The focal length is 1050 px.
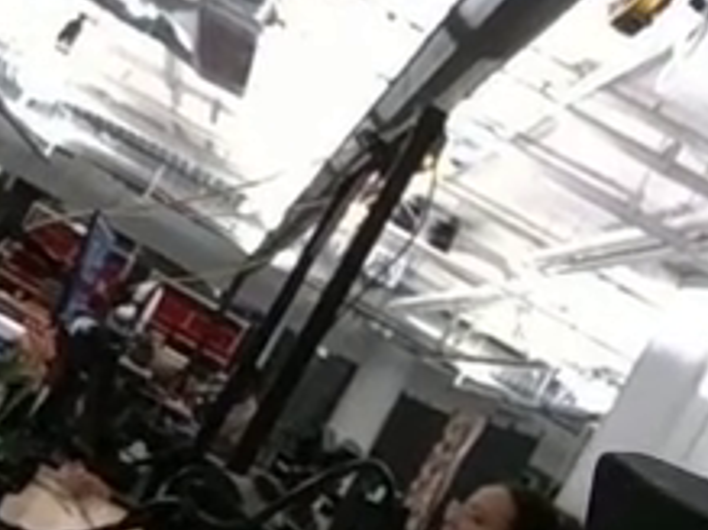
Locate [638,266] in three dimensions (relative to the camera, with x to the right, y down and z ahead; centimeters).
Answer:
(130.3, 1.8, 538.3)

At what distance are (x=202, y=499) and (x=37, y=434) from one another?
1.396 meters

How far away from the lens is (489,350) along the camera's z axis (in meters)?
5.432

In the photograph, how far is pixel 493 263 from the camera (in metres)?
5.480

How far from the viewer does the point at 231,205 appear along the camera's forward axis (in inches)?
208.32

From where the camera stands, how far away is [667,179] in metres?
4.964

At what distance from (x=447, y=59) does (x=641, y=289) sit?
275.7 cm

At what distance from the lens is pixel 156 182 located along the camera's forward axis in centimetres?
524.4

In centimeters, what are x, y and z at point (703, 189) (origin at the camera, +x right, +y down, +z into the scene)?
(143.0, -31.1, 487.6)

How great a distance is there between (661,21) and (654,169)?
1.277 metres

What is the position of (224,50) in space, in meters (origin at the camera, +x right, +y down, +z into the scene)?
(-0.650, -1.058, 5.213)

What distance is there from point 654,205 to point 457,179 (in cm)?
91.7

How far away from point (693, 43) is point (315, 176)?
1906 millimetres

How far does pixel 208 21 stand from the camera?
5126 millimetres

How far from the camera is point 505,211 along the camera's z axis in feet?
17.910

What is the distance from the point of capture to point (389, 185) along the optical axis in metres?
1.919

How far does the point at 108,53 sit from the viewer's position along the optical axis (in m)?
5.234

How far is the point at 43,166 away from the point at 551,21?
3234 millimetres
